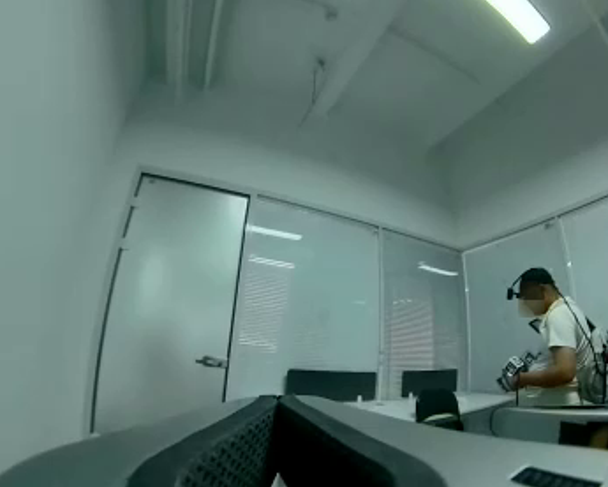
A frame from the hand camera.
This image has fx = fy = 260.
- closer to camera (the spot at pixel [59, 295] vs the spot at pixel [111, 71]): the spot at pixel [59, 295]
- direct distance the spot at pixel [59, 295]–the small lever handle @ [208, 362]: 1.09 meters
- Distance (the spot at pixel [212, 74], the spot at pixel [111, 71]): 1.17 meters
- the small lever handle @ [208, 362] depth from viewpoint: 1.67 meters
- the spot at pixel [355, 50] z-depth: 2.08 meters
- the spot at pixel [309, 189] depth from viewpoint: 2.45 meters
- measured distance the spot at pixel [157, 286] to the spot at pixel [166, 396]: 0.78 meters
